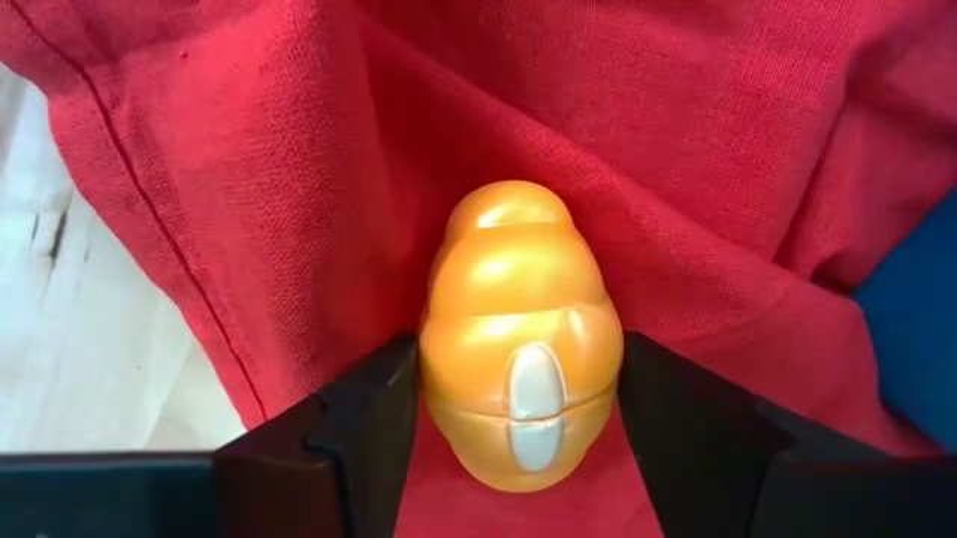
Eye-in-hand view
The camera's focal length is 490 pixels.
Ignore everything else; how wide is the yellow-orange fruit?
around 1.4 inches

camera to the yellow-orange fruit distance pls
around 3.2 inches

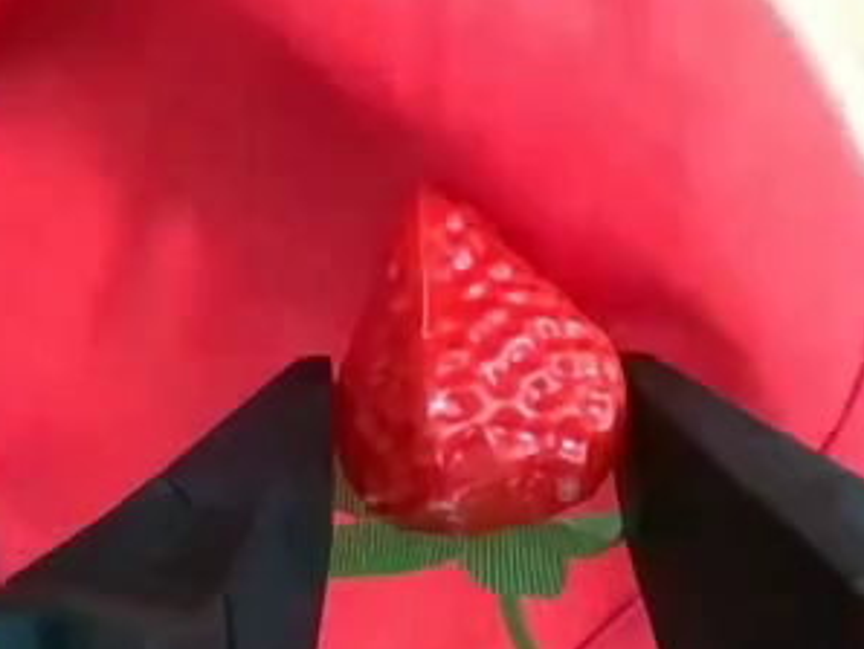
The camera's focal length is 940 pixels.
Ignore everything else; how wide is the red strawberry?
around 1.1 inches

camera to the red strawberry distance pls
around 3.4 inches

